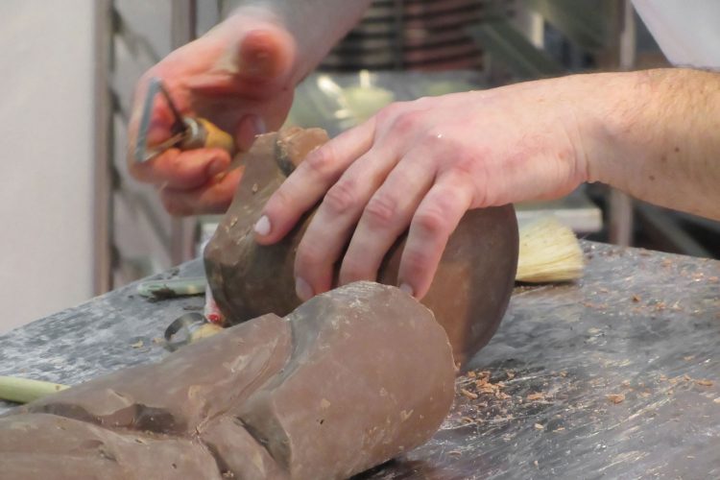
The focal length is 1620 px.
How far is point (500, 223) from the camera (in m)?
0.870
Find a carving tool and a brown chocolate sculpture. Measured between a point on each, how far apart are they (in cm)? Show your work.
Carving tool: at (179, 129), depth ≈ 100.1 cm
Brown chocolate sculpture: at (271, 267), depth ≈ 87.2 cm
Difference across the image ≈ 10.5 cm
Depth difference = 100.1 - 87.2 = 12.9 cm
Distance = √(difference across the image² + depth difference²) = √(10.5² + 12.9²) = 16.6 cm
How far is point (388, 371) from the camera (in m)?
0.740
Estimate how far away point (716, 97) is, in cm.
85.7
